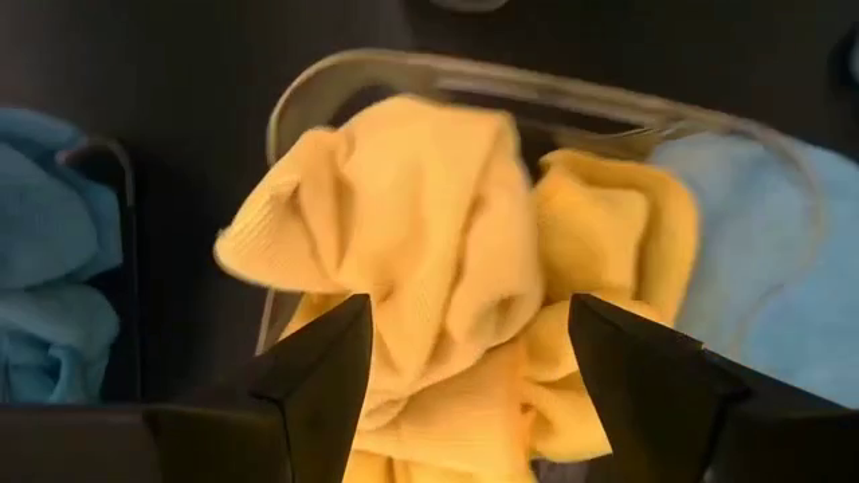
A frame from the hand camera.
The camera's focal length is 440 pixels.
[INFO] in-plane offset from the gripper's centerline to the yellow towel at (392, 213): 23mm left, 18mm up.
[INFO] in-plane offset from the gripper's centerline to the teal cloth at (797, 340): 169mm right, 60mm down.
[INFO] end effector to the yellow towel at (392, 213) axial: 37mm.
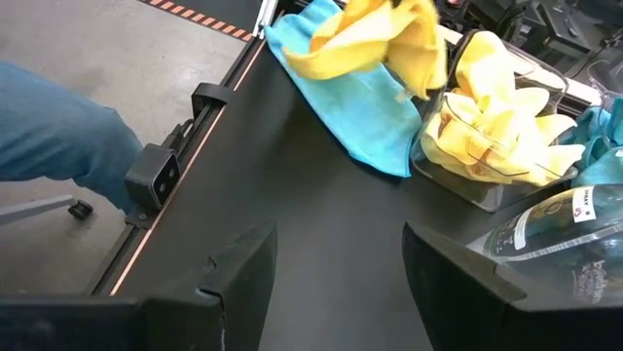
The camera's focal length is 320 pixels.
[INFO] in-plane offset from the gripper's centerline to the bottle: 171mm right, 71mm down.
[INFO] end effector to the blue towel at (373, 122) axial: 350mm.
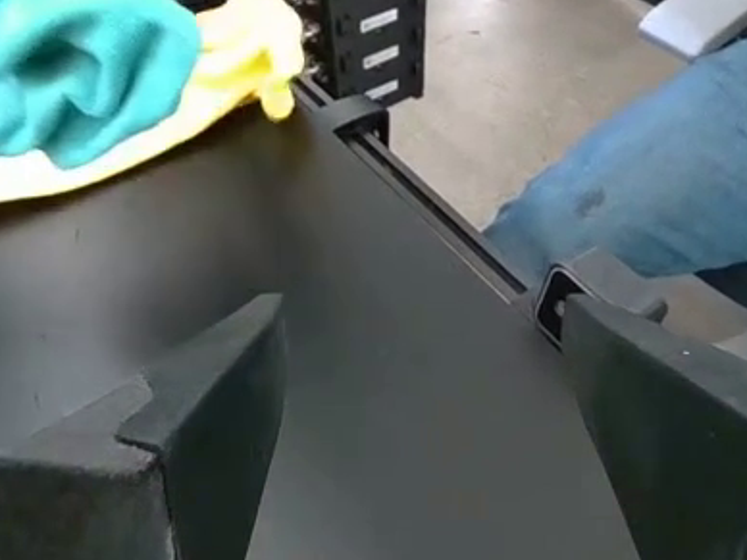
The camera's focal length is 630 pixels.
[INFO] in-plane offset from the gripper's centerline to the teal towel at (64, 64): 138mm left, 30mm up.
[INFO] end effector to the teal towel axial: 168mm.
